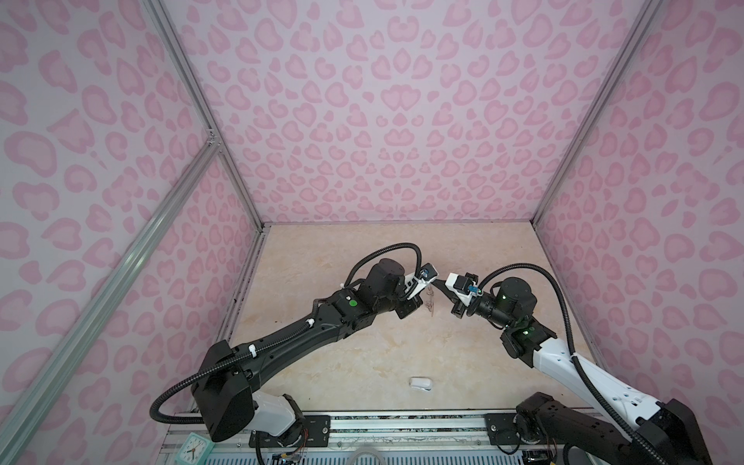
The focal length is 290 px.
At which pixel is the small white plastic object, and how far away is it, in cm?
(418, 383), 81.0 cm
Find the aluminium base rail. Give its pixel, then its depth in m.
(501, 427), 0.750 m
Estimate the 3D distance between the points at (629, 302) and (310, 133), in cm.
108.5
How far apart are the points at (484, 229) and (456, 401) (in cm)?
68.2
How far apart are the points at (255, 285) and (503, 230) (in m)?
0.997
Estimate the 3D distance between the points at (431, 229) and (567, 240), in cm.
50.5
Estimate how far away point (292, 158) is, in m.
1.025
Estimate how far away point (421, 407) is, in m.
0.790
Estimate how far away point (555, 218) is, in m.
1.145
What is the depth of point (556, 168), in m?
1.064
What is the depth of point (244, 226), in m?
1.166
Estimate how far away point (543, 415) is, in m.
0.620
